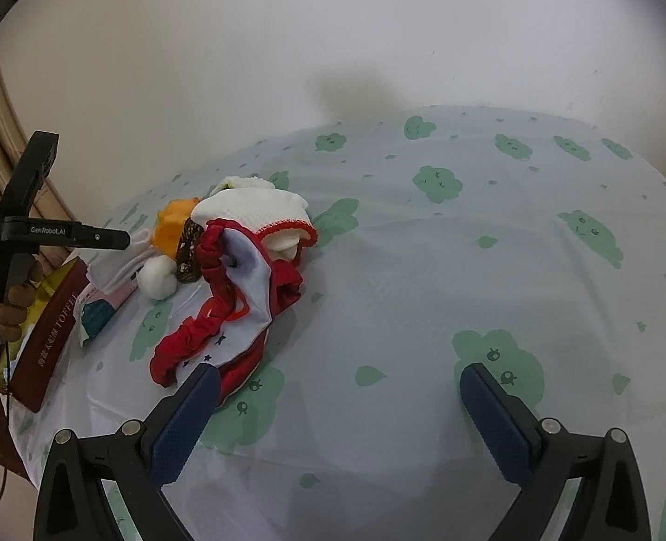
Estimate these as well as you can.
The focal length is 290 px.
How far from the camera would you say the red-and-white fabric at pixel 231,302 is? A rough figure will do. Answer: approximately 17 centimetres
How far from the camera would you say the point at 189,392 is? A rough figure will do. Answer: approximately 8 centimetres
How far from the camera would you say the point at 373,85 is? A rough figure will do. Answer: approximately 38 centimetres
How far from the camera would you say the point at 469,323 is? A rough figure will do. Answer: approximately 14 centimetres
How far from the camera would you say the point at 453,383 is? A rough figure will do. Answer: approximately 12 centimetres
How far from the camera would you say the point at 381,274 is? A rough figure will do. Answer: approximately 18 centimetres
